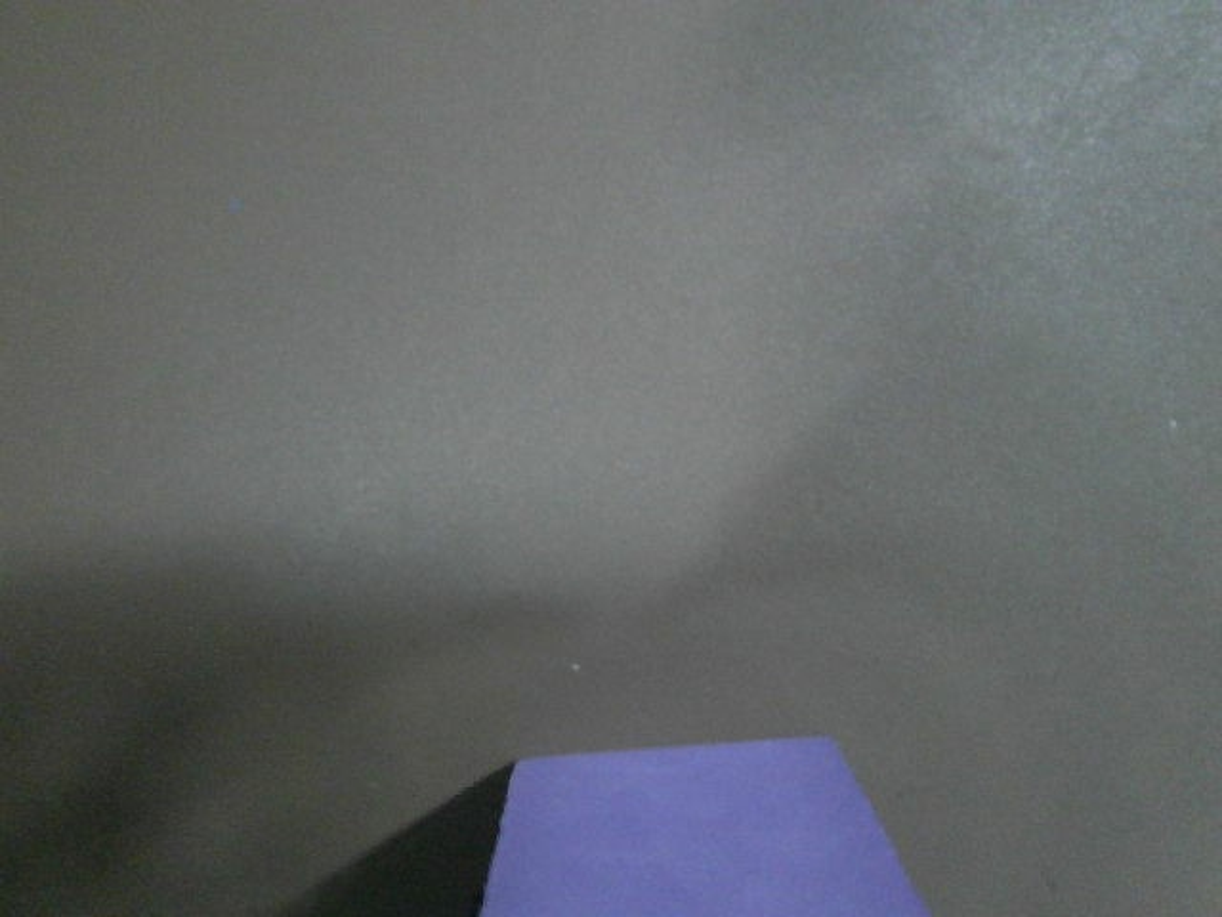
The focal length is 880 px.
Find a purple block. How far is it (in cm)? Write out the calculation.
Location: (745, 830)
Opposite edges: (501, 828), (881, 828)
Size in the image = 881 − 501 = 380 px
Real size ≈ 5.8 cm
Depth = focal length × real size / size in the image = 880 × 5.8 / 380 = 13.4 cm
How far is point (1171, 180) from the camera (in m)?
0.157
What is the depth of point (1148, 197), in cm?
15.8
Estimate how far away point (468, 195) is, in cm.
15.8
